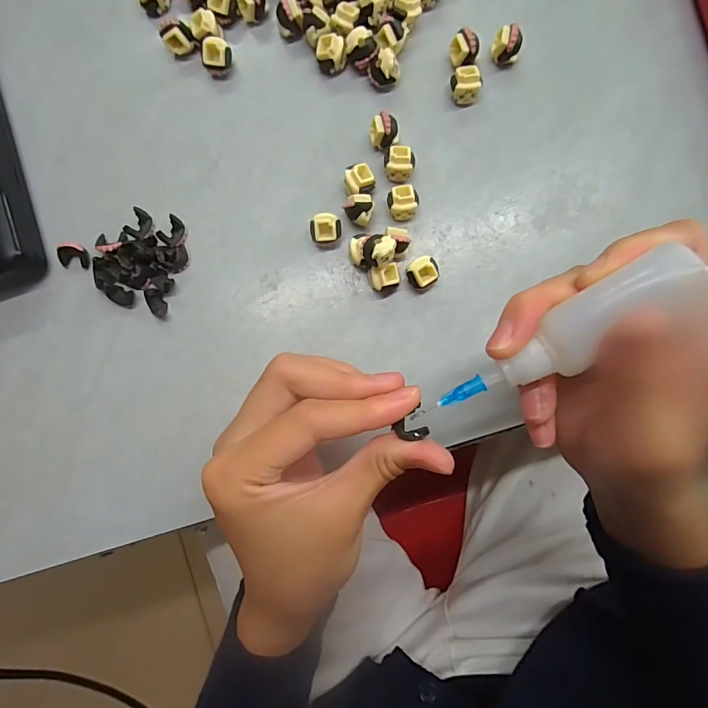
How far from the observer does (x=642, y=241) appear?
0.464 feet

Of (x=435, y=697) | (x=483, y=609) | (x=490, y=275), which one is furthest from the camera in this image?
(x=483, y=609)

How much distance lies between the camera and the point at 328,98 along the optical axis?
239 mm

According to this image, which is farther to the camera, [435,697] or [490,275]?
[435,697]

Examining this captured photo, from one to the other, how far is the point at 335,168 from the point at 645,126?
16.9 cm

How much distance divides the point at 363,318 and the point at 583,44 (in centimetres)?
19.2

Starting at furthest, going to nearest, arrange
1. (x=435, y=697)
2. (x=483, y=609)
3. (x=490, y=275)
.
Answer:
(x=483, y=609) > (x=435, y=697) > (x=490, y=275)

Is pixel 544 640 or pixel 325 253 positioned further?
pixel 544 640

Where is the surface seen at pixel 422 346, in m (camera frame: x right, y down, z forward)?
(0.037, -0.004, 0.225)

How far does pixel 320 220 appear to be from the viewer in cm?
21.9

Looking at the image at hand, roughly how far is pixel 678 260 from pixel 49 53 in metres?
0.336

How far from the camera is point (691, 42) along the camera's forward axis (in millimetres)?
229

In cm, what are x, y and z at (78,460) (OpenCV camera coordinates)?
(-15.1, 5.8, 23.1)

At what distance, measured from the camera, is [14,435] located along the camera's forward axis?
23.2 cm

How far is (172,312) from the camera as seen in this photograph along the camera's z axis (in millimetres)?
233

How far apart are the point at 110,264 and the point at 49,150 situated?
0.271 ft

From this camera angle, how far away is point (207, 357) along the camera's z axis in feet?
0.758

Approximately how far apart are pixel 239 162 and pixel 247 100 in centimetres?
3.6

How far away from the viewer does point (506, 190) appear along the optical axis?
0.756ft

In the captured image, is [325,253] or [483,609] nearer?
[325,253]

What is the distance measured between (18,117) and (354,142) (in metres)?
0.194

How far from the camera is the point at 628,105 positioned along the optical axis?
0.230m

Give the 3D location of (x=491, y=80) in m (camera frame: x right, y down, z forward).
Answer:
(0.076, -0.151, 0.234)
